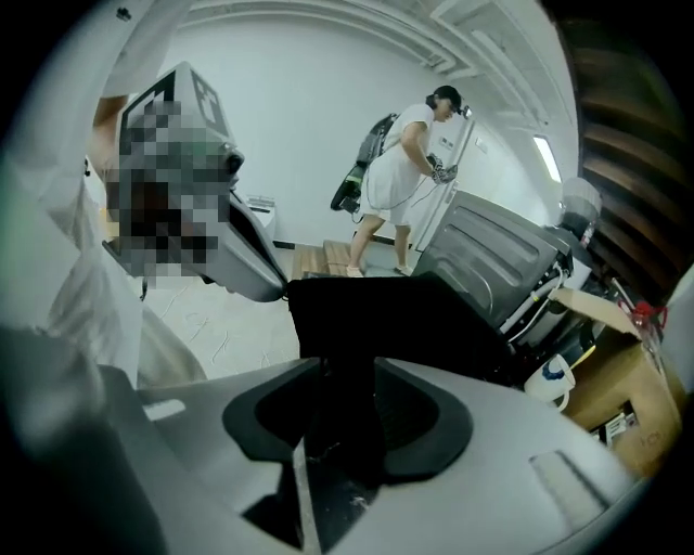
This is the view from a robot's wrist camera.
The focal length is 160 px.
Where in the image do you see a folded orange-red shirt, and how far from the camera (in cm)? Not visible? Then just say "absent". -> absent
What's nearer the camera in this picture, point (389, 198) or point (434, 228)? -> point (389, 198)
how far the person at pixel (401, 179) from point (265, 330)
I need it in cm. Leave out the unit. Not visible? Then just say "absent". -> 140.0
